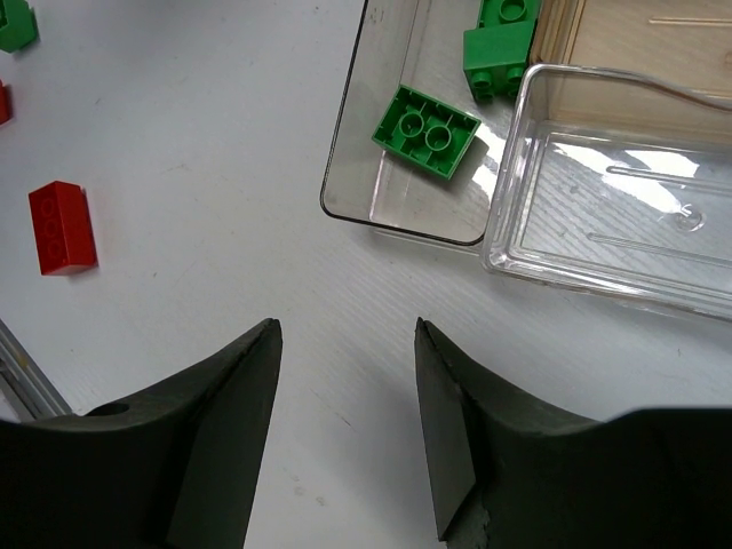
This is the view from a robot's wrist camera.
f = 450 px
Input: Shifting the gripper to the camera's right: is that moving closer to the small red studded plastic brick @ (60, 211)?
Options: no | yes
Output: no
Input: If you walked around to the far side and faced the camera, would the green lego @ (420, 128) be on your right or left relative to the small red studded plastic brick @ (60, 211)?
Options: left | right
Output: left
